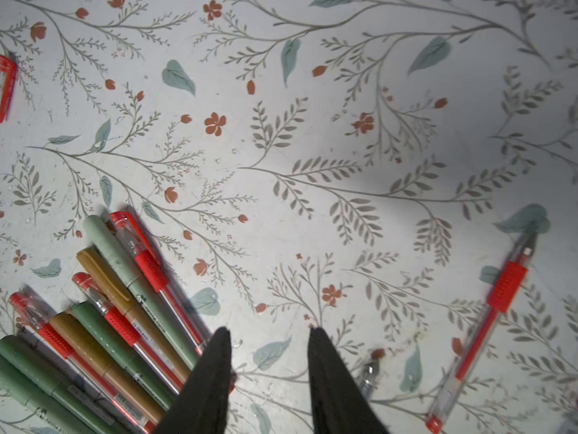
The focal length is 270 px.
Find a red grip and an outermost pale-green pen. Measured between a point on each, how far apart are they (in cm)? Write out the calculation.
Red grip: pixel (115, 319), depth ≈ 19.4 cm
Outermost pale-green pen: pixel (113, 252), depth ≈ 19.6 cm
Gap in the image plane ≈ 4.6 cm
Depth gap = 19.6 − 19.4 = 0.2 cm
Total distance = √(gap in the image plane² + depth gap²) = √(4.6² + 0.2²) = 4.6 cm
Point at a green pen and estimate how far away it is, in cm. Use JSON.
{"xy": [13, 349], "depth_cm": 20.6}
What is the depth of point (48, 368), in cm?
20.6
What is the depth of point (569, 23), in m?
0.169
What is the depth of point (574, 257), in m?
0.166
